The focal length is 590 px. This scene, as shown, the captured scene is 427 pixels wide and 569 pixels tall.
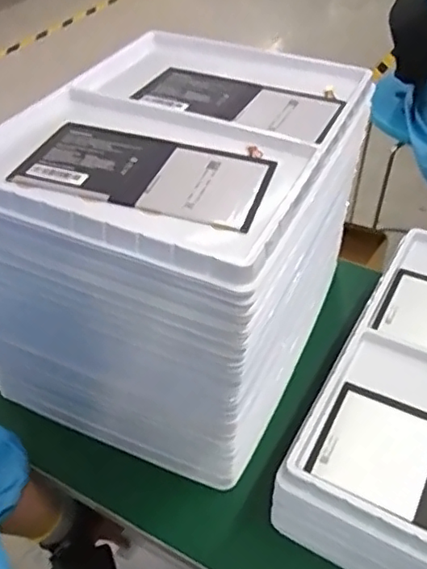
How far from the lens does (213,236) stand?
15.05 inches

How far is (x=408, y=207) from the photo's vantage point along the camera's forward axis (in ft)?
5.503

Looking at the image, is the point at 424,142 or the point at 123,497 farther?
the point at 424,142

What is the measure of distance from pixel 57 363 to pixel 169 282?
16.3 centimetres

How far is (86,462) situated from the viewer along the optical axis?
51.5cm

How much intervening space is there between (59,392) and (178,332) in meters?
0.167

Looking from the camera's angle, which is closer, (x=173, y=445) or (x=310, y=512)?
(x=310, y=512)

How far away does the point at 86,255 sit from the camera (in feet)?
1.257

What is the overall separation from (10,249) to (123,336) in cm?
10.2

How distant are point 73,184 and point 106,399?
7.03 inches

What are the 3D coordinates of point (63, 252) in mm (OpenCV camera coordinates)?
(-101, -22, 391)

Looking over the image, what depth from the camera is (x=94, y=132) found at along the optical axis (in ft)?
1.518

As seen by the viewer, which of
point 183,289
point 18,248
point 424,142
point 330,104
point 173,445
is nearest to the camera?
point 183,289

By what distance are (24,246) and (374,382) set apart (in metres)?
0.292

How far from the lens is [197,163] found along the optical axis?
0.443 meters

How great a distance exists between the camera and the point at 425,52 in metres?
1.214

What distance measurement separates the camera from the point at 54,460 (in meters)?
0.506

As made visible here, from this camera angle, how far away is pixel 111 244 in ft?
1.210

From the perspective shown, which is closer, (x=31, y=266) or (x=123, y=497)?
(x=31, y=266)

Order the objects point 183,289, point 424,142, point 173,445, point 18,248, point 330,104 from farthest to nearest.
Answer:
1. point 424,142
2. point 330,104
3. point 173,445
4. point 18,248
5. point 183,289

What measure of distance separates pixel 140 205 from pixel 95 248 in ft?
0.143

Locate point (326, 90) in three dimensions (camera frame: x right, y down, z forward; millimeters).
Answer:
(102, -176, 544)

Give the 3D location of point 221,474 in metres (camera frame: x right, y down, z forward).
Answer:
(0.006, 0.154, 0.475)
